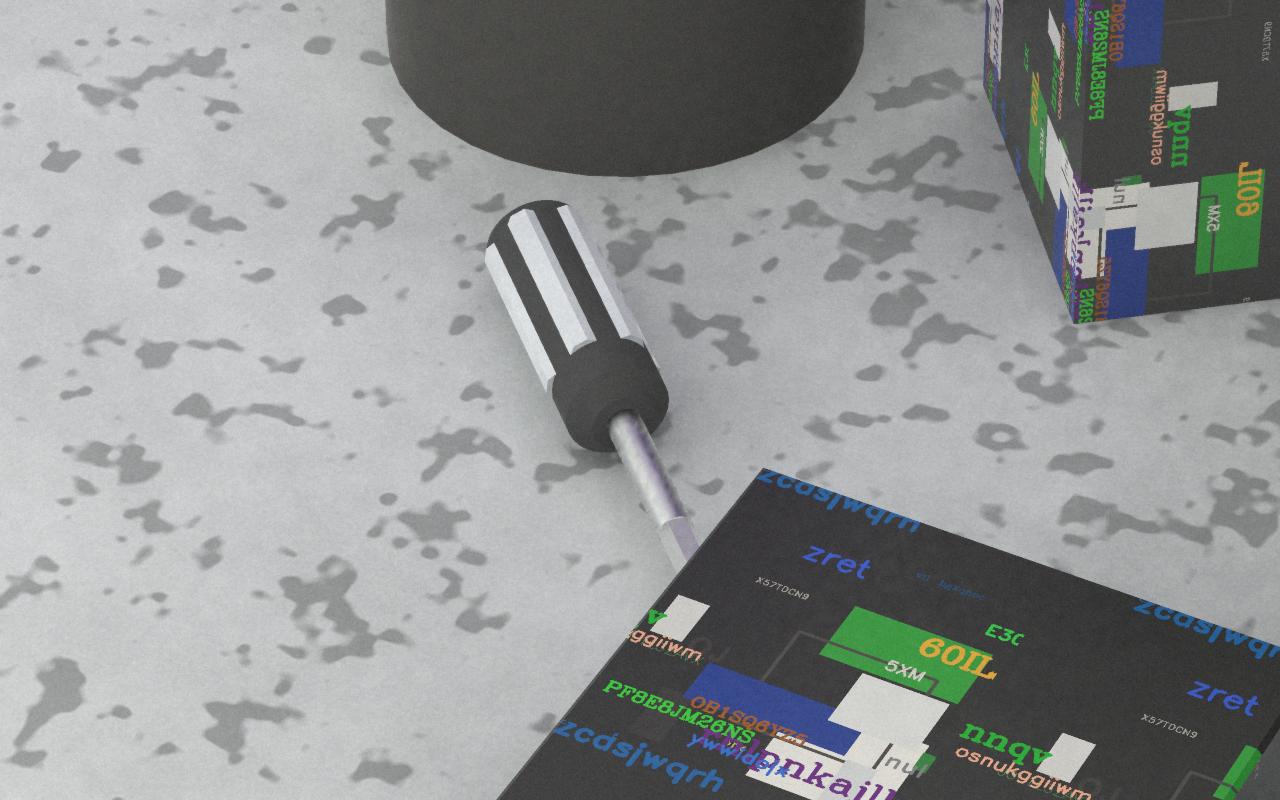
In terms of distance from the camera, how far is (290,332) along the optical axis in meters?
0.781

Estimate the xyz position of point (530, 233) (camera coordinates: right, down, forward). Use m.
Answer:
(-0.016, -0.024, 0.771)

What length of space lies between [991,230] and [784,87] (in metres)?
0.040

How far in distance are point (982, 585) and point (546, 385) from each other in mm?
89

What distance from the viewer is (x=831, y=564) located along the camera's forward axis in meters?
0.697

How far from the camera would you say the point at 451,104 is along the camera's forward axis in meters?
0.813

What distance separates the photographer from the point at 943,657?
0.683m

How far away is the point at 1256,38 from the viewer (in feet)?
2.460

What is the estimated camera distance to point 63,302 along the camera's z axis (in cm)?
78.7

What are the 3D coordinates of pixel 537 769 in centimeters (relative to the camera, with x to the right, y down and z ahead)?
(-1.3, 4.7, 66.8)

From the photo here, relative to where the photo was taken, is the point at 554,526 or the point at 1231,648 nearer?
the point at 1231,648

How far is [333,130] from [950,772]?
19.6cm

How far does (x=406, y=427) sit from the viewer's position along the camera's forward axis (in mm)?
764

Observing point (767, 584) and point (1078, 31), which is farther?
point (1078, 31)

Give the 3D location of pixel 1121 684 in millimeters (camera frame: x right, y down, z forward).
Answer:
(62, 37, 679)

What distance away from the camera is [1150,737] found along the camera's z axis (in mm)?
671

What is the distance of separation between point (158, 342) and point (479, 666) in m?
0.086

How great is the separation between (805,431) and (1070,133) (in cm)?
5.8

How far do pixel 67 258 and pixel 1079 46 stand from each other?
0.158 metres

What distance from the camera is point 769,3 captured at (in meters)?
0.796
